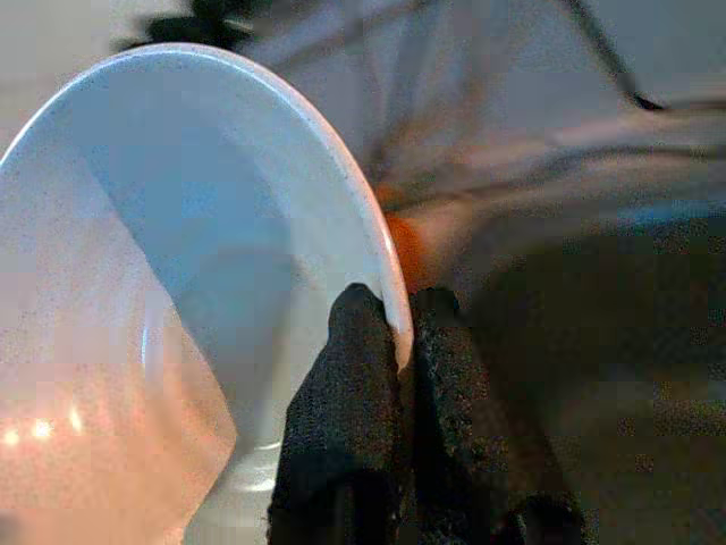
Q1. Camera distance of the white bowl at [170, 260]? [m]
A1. 0.15m

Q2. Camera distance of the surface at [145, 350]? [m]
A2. 0.16m

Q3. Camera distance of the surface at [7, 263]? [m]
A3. 0.14m

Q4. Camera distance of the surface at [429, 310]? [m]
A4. 0.08m

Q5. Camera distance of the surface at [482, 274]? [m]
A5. 0.34m

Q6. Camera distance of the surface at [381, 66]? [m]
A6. 0.42m

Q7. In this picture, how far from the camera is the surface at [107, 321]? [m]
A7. 0.16m

